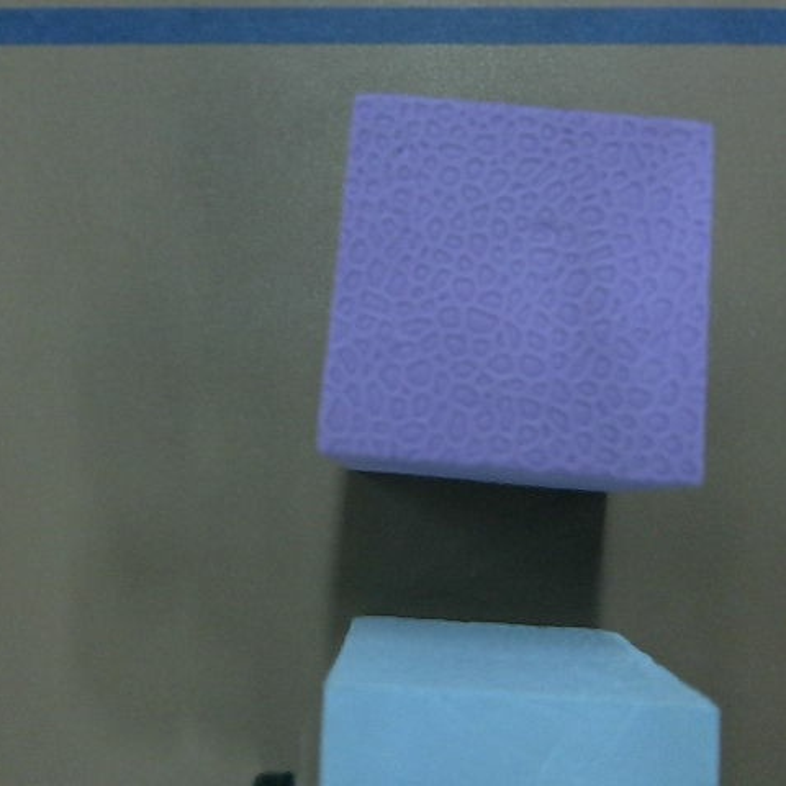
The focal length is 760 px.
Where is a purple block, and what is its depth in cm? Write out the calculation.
Location: (523, 295)
Opposite edges: (335, 278), (709, 312)
Size in pixels = √((709 - 335)² + (312 - 278)²) = 376 px
True size ≈ 6.0 cm
Distance from the camera = focal length × true size / size in pixels = 760 × 6.0 / 376 = 12.1 cm
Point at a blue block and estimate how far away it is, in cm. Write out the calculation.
Location: (514, 708)
Opposite edges: (323, 701), (711, 701)
Size in pixels = 711 - 323 = 388 px
True size ≈ 5.9 cm
Distance from the camera = focal length × true size / size in pixels = 760 × 5.9 / 388 = 11.6 cm
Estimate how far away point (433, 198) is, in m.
0.12
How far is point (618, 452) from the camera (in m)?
0.12
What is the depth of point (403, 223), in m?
0.12
